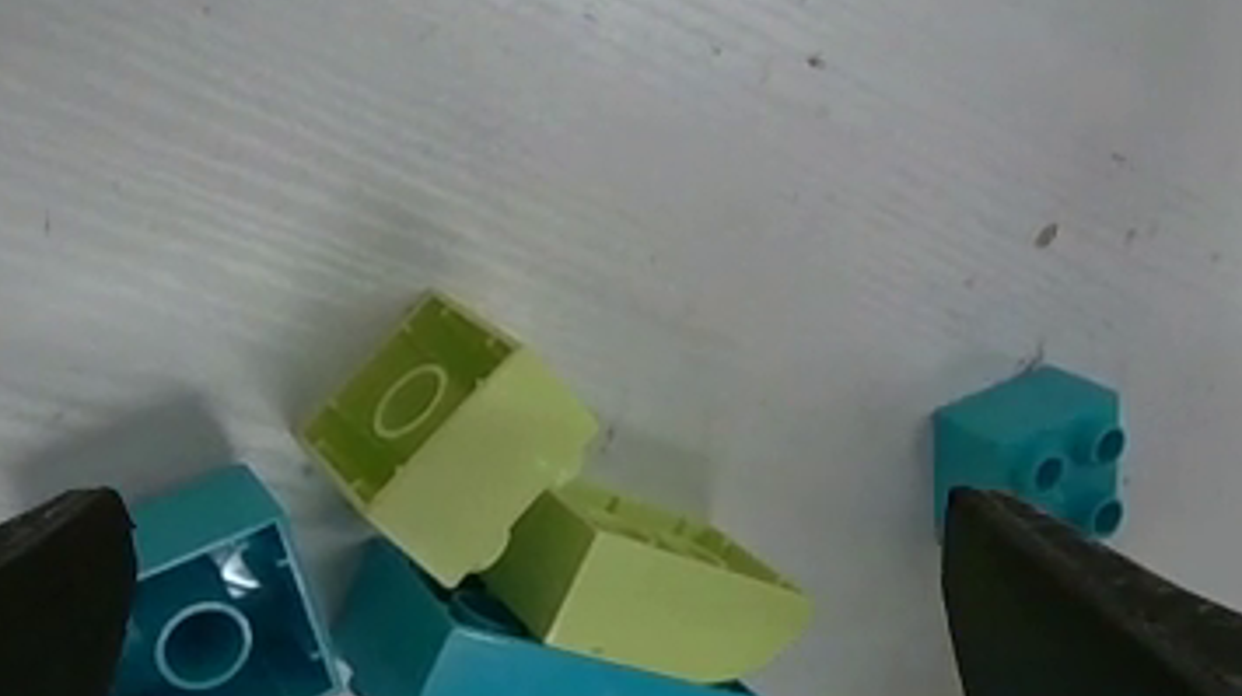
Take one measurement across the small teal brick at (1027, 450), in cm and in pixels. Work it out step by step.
Actual size ≈ 3.6 cm
Endpoints: (934, 446), (1120, 454)
Apparent size = sqrt((1120 - 934)^2 + (454 - 446)^2) = 186 px
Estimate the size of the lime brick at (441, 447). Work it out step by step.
Actual size ≈ 3.1 cm
Endpoints: (372, 523), (529, 354)
Apparent size = sqrt((529 - 372)^2 + (523 - 354)^2) = 231 px
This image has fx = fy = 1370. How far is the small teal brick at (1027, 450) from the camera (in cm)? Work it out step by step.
Distance = focal length * actual size / apparent size = 1370 * 3.6 / 186 = 26.5 cm
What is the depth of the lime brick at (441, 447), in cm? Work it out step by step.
Distance = focal length * actual size / apparent size = 1370 * 3.1 / 231 = 18.4 cm
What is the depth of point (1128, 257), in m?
0.284
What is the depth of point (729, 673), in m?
0.222
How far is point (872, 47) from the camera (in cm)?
23.6
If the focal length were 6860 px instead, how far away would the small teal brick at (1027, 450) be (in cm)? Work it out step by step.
Distance = focal length * actual size / apparent size = 6860 * 3.6 / 186 = 132.8 cm
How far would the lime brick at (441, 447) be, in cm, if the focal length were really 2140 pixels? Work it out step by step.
Distance = focal length * actual size / apparent size = 2140 * 3.1 / 231 = 28.7 cm
